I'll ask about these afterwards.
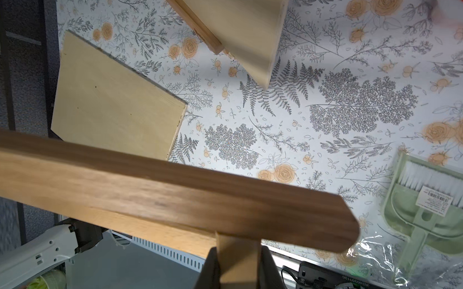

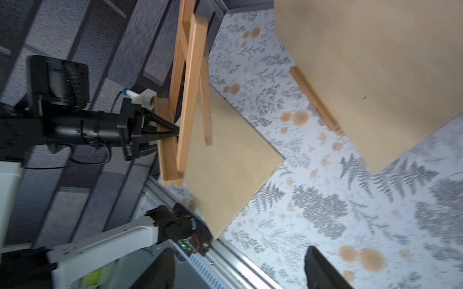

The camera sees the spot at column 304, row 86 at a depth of 45 cm.
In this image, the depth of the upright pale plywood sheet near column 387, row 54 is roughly 25 cm.
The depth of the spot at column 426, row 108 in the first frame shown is 28 cm.
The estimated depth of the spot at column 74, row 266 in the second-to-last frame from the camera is 68 cm.
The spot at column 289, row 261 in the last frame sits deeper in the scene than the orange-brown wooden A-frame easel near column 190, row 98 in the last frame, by 17 cm.
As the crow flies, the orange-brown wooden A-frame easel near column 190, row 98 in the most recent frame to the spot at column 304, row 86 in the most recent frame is 31 cm.
